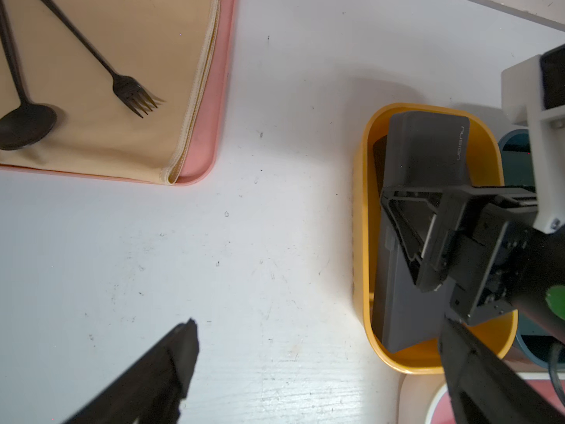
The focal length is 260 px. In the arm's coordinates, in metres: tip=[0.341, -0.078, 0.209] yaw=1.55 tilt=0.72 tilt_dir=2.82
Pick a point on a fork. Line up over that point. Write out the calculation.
Fork: at (131, 93)
Spot straight below the gripper: (273, 275)
Gap right in the image ≈ -0.152 m
Gap up in the image ≈ 0.173 m
Image right, in the arm's axes = (cos(yaw), sin(yaw)) = (cos(1.55), sin(1.55)) = (0.021, 1.000)
Image up, in the arm's axes = (-sin(yaw), cos(yaw)) = (-1.000, 0.021)
Move = gap right × image right + gap up × image up = -0.152 × (0.021, 1.000) + 0.173 × (-1.000, 0.021) = (-0.176, -0.148) m
New position = tip + move = (0.341, -0.078) + (-0.176, -0.148) = (0.165, -0.226) m
Distance to move = √((-0.176)² + (-0.148)²) = 0.230 m
Lined up before the move (within 0.02 m)? 0.230 ≥ 0.02, so no
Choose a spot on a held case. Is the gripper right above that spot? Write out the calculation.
Held case: at (428, 150)
Spot straight below the gripper: (273, 275)
Gap right in the image ≈ 0.109 m
Gap up in the image ≈ 0.097 m
Image right, in the arm's axes = (cos(yaw), sin(yaw)) = (cos(1.55), sin(1.55)) = (0.021, 1.000)
Image up, in the arm's axes = (-sin(yaw), cos(yaw)) = (-1.000, 0.021)
Move = gap right × image right + gap up × image up = 0.109 × (0.021, 1.000) + 0.097 × (-1.000, 0.021) = (-0.095, 0.111) m
New position = tip + move = (0.341, -0.078) + (-0.095, 0.111) = (0.246, 0.033) m
Distance to move = √((-0.095)² + 0.111²) = 0.146 m
Lined up (within 0.02 m)? 0.146 ≥ 0.02, so no
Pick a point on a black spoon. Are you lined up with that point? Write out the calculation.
Black spoon: at (21, 121)
Spot straight below the gripper: (273, 275)
Gap right in the image ≈ -0.234 m
Gap up in the image ≈ 0.133 m
Image right, in the arm's axes = (cos(yaw), sin(yaw)) = (cos(1.55), sin(1.55)) = (0.021, 1.000)
Image up, in the arm's axes = (-sin(yaw), cos(yaw)) = (-1.000, 0.021)
Move = gap right × image right + gap up × image up = -0.234 × (0.021, 1.000) + 0.133 × (-1.000, 0.021) = (-0.138, -0.231) m
New position = tip + move = (0.341, -0.078) + (-0.138, -0.231) = (0.203, -0.309) m
Distance to move = √((-0.138)² + (-0.231)²) = 0.269 m
Lined up (within 0.02 m)? 0.269 ≥ 0.02, so no
